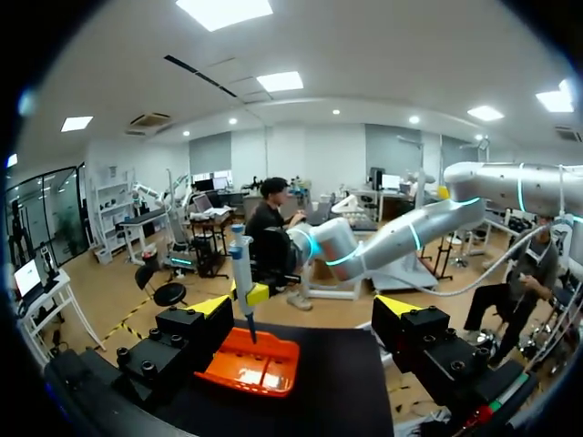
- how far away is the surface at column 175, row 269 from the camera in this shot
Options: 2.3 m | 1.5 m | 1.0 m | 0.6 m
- 2.3 m
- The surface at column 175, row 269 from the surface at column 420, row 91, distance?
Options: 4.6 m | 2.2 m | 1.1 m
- 4.6 m
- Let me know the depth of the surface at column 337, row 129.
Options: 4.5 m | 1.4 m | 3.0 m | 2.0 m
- 4.5 m
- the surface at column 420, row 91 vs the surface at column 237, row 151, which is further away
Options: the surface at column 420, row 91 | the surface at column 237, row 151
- the surface at column 237, row 151
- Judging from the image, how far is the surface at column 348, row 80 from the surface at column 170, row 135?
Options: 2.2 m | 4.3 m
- 4.3 m
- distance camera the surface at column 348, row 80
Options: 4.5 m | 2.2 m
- 2.2 m
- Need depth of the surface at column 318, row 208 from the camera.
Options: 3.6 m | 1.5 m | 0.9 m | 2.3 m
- 2.3 m
